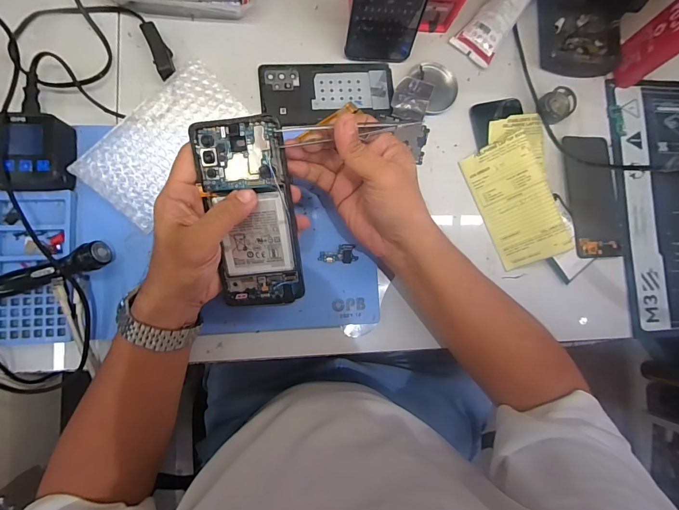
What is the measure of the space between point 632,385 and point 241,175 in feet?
5.070

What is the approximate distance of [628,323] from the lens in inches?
17.57

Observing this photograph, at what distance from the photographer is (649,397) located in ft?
3.984

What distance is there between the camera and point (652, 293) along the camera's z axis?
1.484ft

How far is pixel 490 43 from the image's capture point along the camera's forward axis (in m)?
0.436

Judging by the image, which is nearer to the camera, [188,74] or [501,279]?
[188,74]

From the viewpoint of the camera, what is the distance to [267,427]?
0.390 meters

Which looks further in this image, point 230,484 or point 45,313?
point 45,313

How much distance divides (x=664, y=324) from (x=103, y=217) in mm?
667

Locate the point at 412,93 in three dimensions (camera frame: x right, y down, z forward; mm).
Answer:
(85, -188, 415)

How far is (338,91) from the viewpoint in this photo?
0.422 m

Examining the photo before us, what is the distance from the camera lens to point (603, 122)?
1.550 feet

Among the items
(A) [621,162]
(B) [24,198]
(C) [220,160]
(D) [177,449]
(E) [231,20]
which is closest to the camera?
(C) [220,160]

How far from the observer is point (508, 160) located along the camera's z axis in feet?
1.368

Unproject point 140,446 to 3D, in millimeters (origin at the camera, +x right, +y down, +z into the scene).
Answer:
(-188, 180, 337)

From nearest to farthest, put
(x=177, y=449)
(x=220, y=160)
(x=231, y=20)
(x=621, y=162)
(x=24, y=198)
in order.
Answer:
1. (x=220, y=160)
2. (x=24, y=198)
3. (x=231, y=20)
4. (x=621, y=162)
5. (x=177, y=449)

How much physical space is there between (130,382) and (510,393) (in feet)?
1.178

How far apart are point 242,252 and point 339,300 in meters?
0.127

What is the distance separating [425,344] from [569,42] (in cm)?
42.8

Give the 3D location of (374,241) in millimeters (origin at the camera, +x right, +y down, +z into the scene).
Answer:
(32, -12, 332)

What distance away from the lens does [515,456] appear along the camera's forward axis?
0.329 m

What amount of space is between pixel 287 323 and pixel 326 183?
156mm
